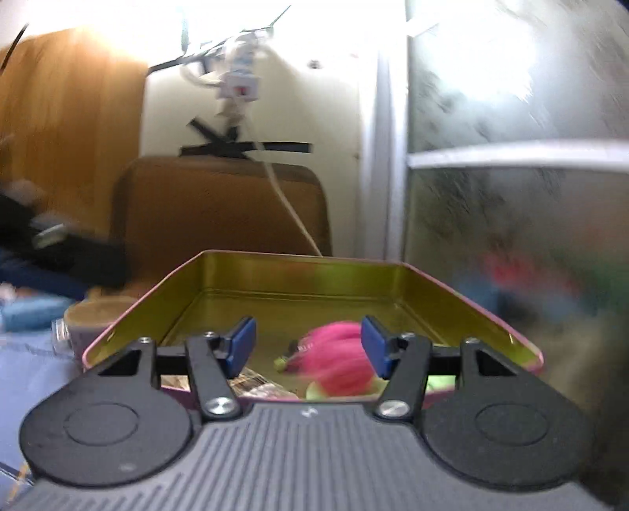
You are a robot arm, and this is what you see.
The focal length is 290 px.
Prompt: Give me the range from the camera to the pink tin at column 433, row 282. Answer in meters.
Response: 0.333 meters

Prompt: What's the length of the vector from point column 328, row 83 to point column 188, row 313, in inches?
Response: 18.5 inches

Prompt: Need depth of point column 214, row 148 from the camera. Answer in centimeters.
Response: 45.4 centimeters

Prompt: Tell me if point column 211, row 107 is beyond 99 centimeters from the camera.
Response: no

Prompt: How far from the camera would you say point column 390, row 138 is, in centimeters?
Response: 49.9 centimeters

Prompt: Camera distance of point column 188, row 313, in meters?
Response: 0.321 meters

